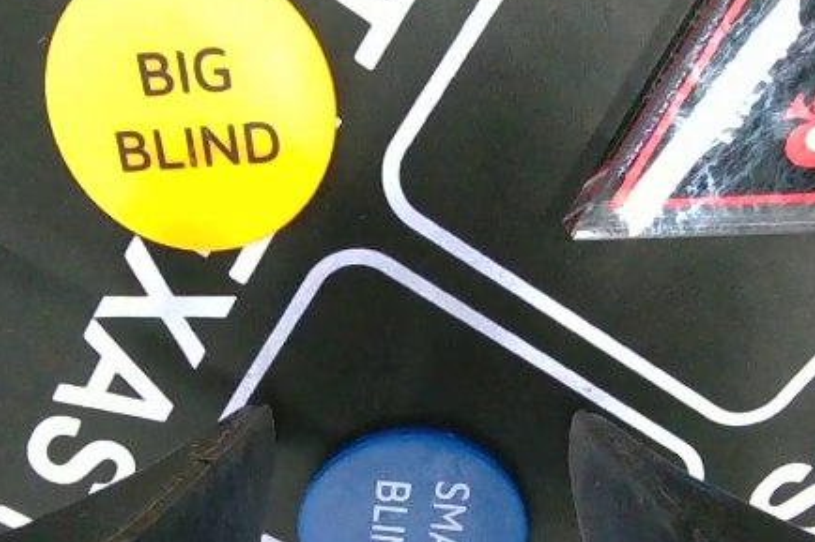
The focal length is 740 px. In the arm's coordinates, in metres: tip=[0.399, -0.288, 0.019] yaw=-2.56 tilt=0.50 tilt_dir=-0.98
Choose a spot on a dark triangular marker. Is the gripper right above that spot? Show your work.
Dark triangular marker: pixel (791, 115)
Going straight down, the gripper lands at: (420, 427)
Gap right in the picture ~ 0.061 m
Gap up in the picture ~ 0.063 m
Picture right, in the arm's axes = (cos(yaw), sin(yaw)) = (cos(-2.56), sin(-2.56)) = (-0.836, -0.549)
Picture up, in the arm's axes = (-sin(yaw), cos(yaw)) = (0.549, -0.836)
Move = gap right * picture right + gap up * picture up = 0.061 * (-0.836, -0.549) + 0.063 * (0.549, -0.836) = (-0.016, -0.086) m
Target = tip + move = (0.399, -0.288) + (-0.016, -0.086) = (0.383, -0.374) m
Length of the move = sqrt((-0.016)**2 + (-0.086)**2) = 0.087 m
Lined up (within 0.02 m)? 0.087 >= 0.02, so no
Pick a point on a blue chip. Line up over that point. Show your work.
Blue chip: pixel (412, 524)
Going straight down, the gripper lands at: (420, 427)
Gap right in the picture ~ -0.002 m
Gap up in the picture ~ -0.023 m
Picture right, in the arm's axes = (cos(yaw), sin(yaw)) = (cos(-2.56), sin(-2.56)) = (-0.836, -0.549)
Picture up, in the arm's axes = (-sin(yaw), cos(yaw)) = (0.549, -0.836)
Move = gap right * picture right + gap up * picture up = -0.002 * (-0.836, -0.549) + (-0.023) * (0.549, -0.836) = (-0.011, 0.020) m
Target = tip + move = (0.399, -0.288) + (-0.011, 0.020) = (0.388, -0.268) m
Length of the move = sqrt((-0.011)**2 + 0.020**2) = 0.023 m
Lined up already (within 0.02 m)? 0.023 >= 0.02, so no
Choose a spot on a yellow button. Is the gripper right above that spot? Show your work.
Yellow button: pixel (190, 87)
Going straight down, the gripper lands at: (420, 427)
Gap right in the picture ~ -0.039 m
Gap up in the picture ~ 0.066 m
Picture right, in the arm's axes = (cos(yaw), sin(yaw)) = (cos(-2.56), sin(-2.56)) = (-0.836, -0.549)
Picture up, in the arm's axes = (-sin(yaw), cos(yaw)) = (0.549, -0.836)
Move = gap right * picture right + gap up * picture up = -0.039 * (-0.836, -0.549) + 0.066 * (0.549, -0.836) = (0.069, -0.034) m
Target = tip + move = (0.399, -0.288) + (0.069, -0.034) = (0.468, -0.322) m
Length of the move = sqrt(0.069**2 + (-0.034)**2) = 0.077 m
Lined up (within 0.02 m)? 0.077 >= 0.02, so no
